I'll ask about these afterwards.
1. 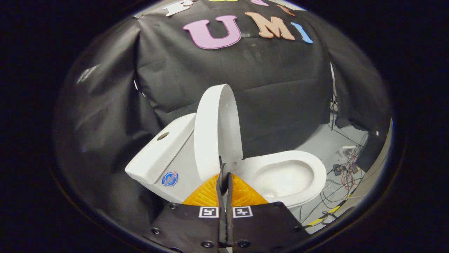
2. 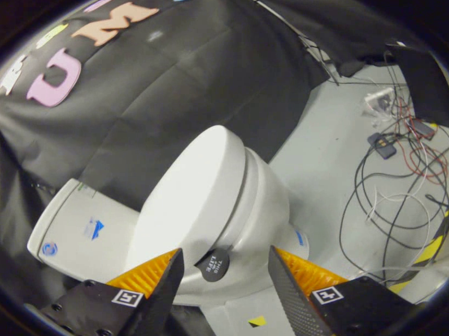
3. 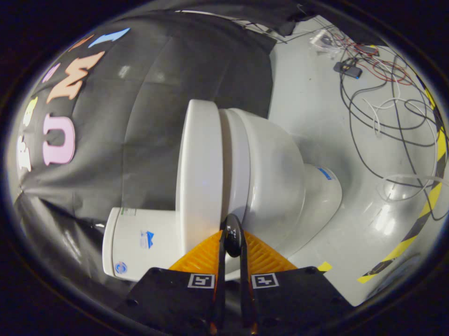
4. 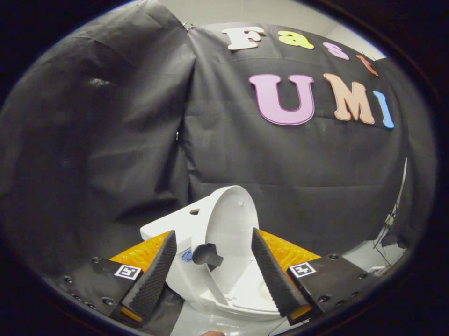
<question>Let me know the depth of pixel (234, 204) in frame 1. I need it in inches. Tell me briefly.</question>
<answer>I'd say 2.9 inches.</answer>
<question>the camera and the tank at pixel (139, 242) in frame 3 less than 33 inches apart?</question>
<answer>yes</answer>
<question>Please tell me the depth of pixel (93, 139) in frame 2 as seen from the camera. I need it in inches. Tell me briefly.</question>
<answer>Roughly 23.5 inches.</answer>
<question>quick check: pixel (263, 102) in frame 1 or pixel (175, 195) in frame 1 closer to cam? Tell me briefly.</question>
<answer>It's pixel (175, 195) in frame 1.</answer>
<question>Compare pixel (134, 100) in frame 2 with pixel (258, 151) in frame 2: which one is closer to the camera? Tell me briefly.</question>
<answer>Pixel (134, 100) in frame 2, I think.</answer>
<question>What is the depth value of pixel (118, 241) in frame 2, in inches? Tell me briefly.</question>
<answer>It's roughly 16.0 inches from the lens.</answer>
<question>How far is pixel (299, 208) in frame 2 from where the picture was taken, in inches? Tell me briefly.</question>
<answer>It's about 22.7 inches away.</answer>
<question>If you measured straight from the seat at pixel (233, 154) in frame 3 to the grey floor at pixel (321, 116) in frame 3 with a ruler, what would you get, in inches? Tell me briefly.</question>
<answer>Around 19.7 inches.</answer>
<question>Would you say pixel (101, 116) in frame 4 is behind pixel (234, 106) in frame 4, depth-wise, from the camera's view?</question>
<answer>no</answer>
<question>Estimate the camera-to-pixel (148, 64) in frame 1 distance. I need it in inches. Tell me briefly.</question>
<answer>Depth: 16.9 inches.</answer>
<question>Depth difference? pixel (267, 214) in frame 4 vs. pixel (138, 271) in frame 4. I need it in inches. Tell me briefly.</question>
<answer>Depth difference is 25.9 inches.</answer>
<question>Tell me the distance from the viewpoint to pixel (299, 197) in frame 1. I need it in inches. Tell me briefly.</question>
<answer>Pixel (299, 197) in frame 1 sits about 10.8 inches away.</answer>
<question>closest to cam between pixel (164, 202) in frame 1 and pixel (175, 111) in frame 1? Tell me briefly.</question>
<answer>Looks like pixel (164, 202) in frame 1.</answer>
